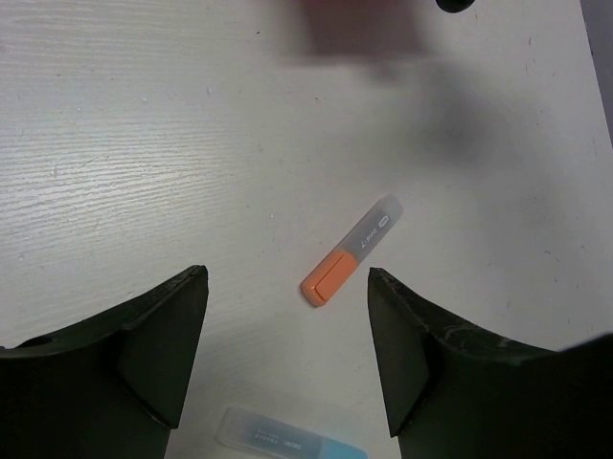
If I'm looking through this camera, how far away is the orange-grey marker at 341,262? Somewhere near 28.9 cm.
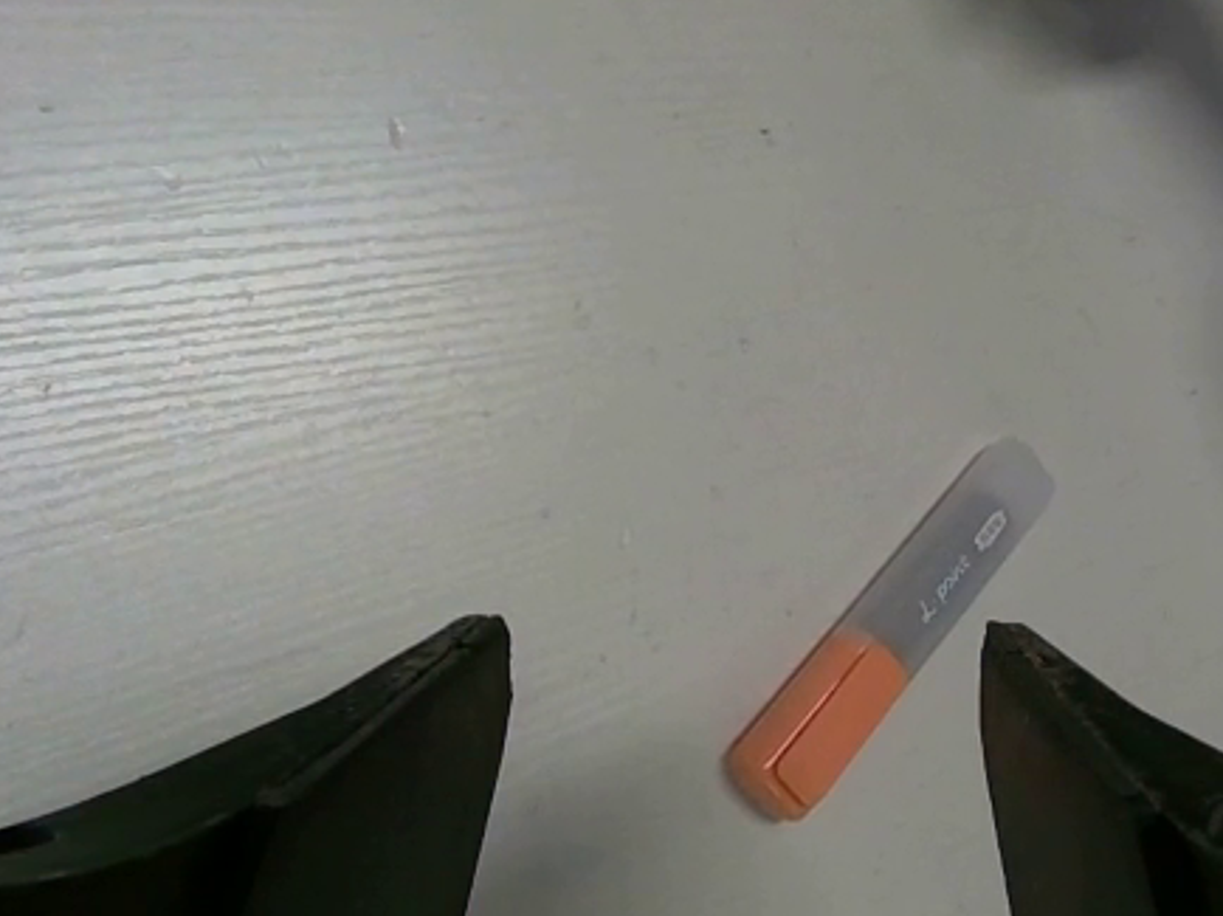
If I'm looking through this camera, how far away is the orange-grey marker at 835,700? Somewhere near 26.2 cm.
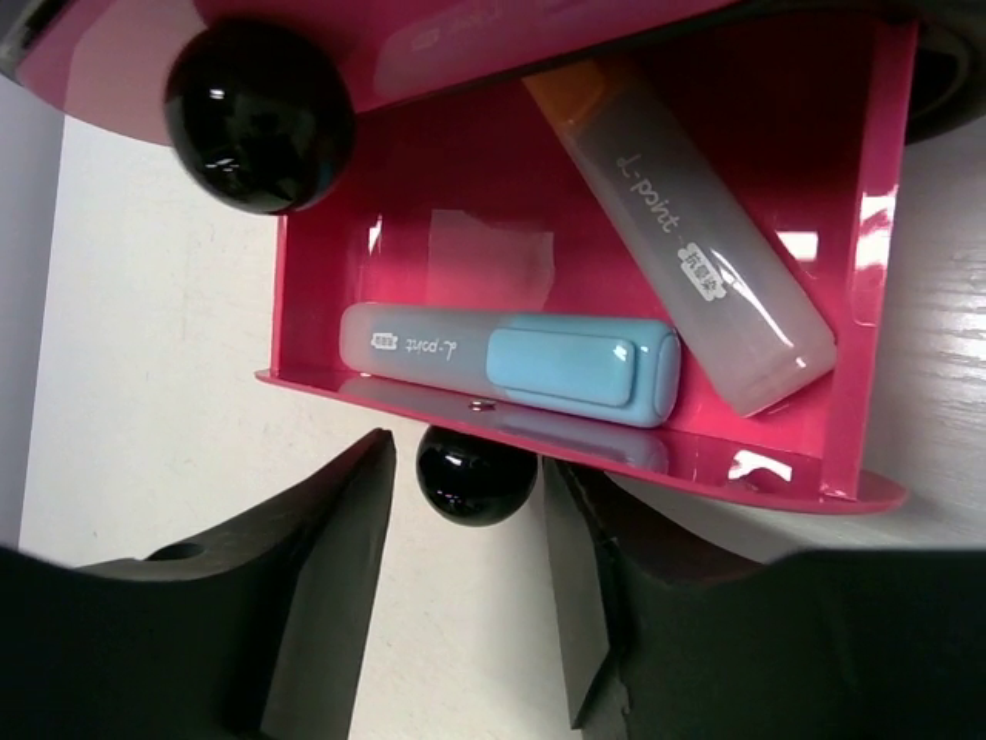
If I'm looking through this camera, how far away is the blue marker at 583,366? Somewhere near 13.4 cm.
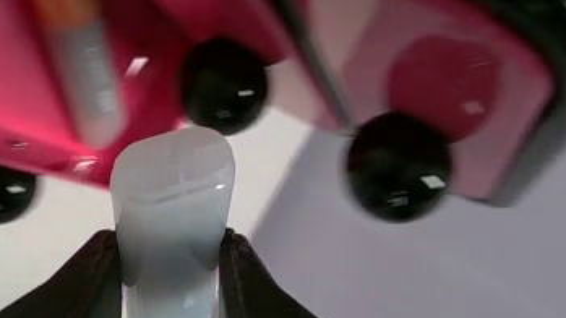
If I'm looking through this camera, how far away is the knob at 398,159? Somewhere near 16.5 cm.
